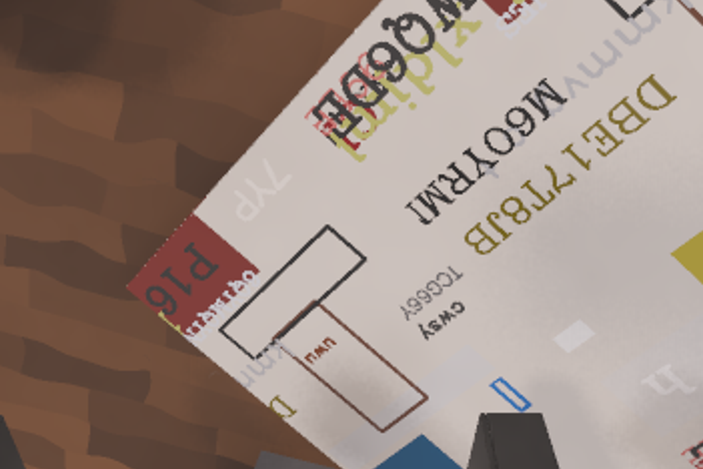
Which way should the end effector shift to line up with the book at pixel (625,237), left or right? right
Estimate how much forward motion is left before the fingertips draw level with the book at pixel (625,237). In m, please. 0.037 m
